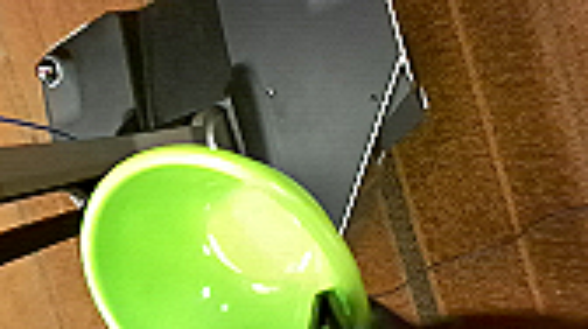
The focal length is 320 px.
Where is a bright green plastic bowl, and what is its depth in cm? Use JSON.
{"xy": [215, 250], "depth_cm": 16.5}
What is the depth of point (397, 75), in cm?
37.3
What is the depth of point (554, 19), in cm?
57.7
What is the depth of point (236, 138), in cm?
46.1
